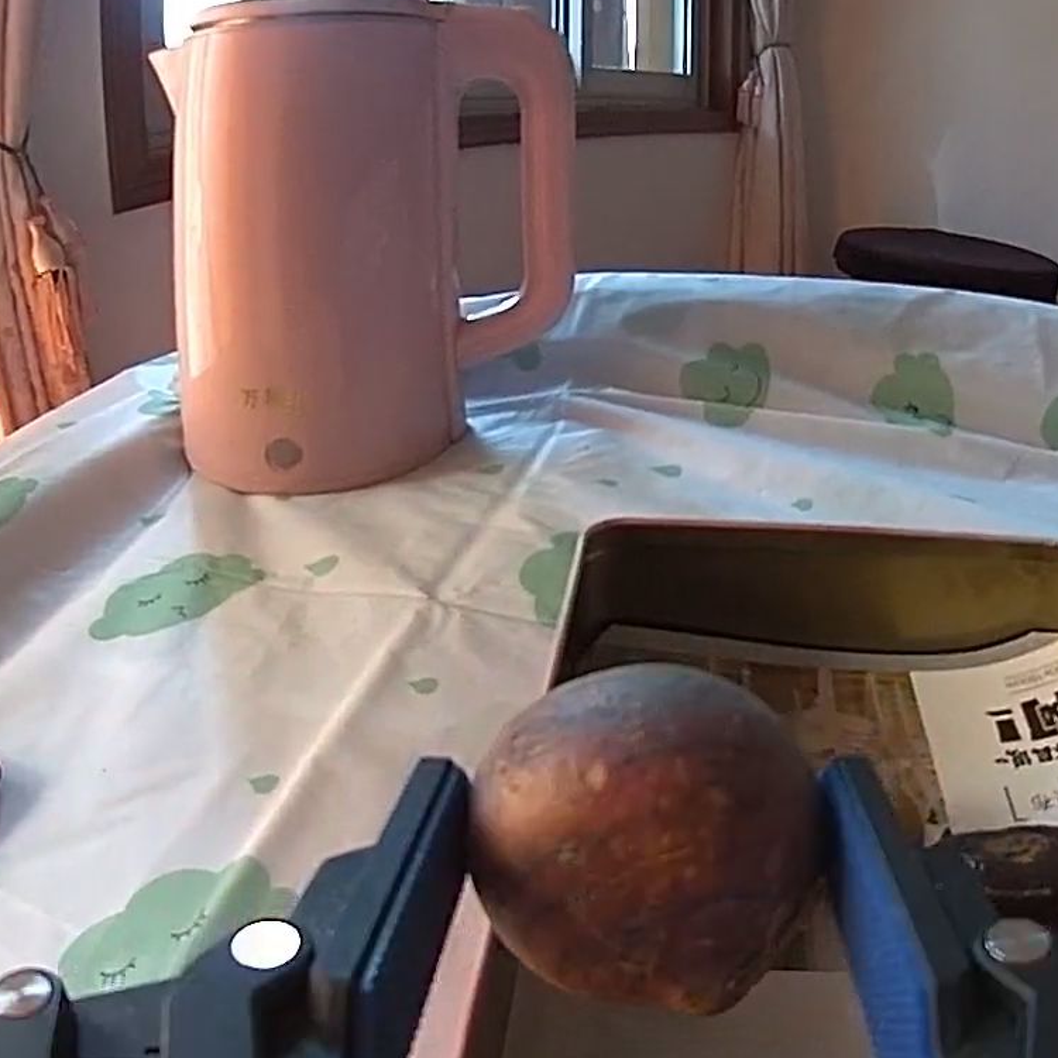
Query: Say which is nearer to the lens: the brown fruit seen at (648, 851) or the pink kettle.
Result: the brown fruit
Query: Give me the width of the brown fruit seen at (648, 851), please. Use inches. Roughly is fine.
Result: approx. 2 in
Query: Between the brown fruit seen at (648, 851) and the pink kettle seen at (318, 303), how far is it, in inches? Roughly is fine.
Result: approx. 12 in
